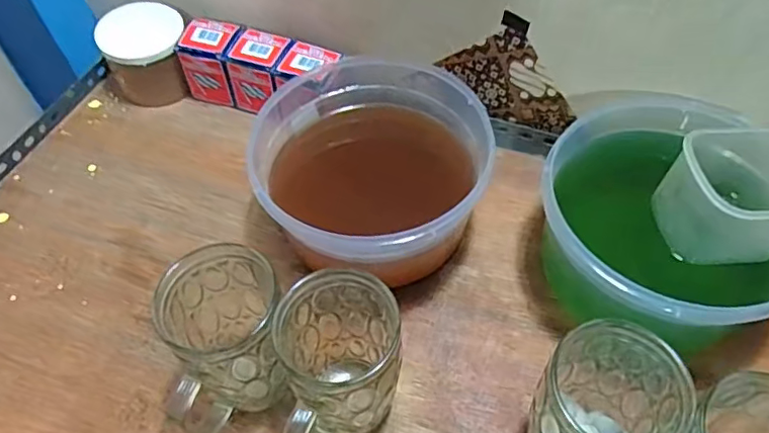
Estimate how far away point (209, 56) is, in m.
0.575
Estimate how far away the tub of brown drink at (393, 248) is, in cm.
49.8
